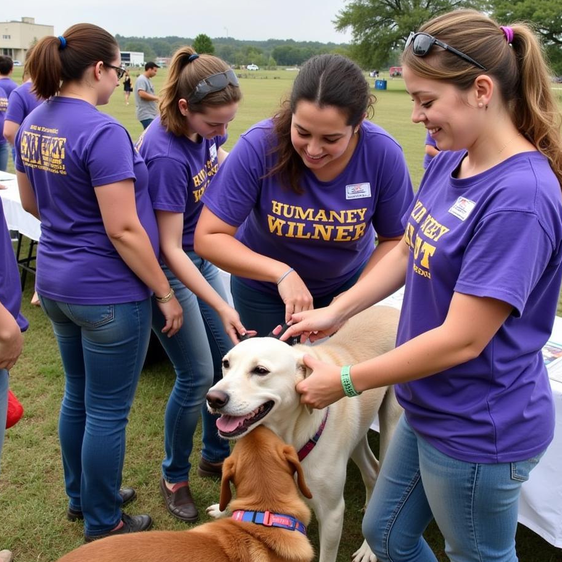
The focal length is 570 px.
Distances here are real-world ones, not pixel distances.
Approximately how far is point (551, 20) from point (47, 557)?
63079mm

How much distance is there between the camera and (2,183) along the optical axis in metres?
7.05

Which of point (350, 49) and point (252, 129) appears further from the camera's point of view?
point (350, 49)

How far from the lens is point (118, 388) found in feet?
9.28

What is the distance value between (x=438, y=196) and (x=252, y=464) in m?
1.19

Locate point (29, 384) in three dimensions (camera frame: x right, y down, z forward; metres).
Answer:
(-2.14, 0.88, 4.90)

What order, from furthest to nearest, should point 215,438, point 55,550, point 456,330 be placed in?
point 215,438, point 55,550, point 456,330

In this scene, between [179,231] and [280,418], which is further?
[179,231]

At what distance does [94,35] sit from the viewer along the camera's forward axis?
2.62 metres

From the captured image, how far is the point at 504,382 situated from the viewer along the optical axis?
5.59 ft

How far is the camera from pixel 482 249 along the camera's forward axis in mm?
1522

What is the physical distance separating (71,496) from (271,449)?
1.71m

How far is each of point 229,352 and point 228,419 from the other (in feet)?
0.99

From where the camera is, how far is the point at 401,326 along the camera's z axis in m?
2.04

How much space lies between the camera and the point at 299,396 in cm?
235

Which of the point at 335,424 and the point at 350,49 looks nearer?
the point at 335,424

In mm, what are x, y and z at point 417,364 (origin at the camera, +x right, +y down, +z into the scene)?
(400, 244, 1691)

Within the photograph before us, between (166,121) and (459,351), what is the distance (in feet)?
6.91

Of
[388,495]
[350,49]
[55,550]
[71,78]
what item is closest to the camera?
[388,495]

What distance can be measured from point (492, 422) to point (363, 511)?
2079mm

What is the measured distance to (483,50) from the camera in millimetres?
1576

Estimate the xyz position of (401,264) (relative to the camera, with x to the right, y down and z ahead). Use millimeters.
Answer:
(491, -68, 2333)

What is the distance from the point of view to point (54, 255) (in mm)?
2664
